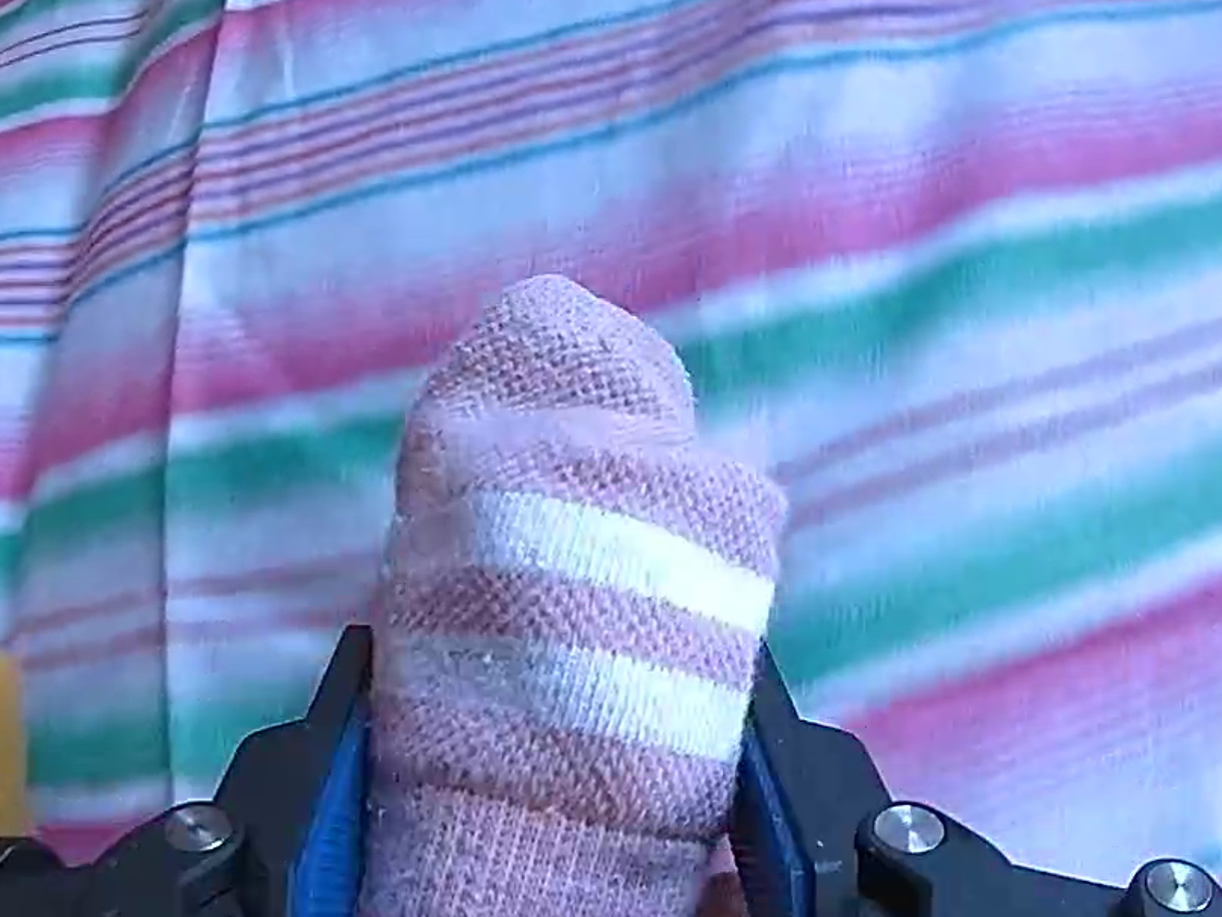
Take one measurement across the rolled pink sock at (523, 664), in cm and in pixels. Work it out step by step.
True size ≈ 4.1 cm
Endpoints: (375, 657), (753, 676)
Size in the image = √((753 − 375)² + (676 − 657)²) = 378 px
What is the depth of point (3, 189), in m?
0.21
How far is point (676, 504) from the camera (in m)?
0.10
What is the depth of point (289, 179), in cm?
18.0
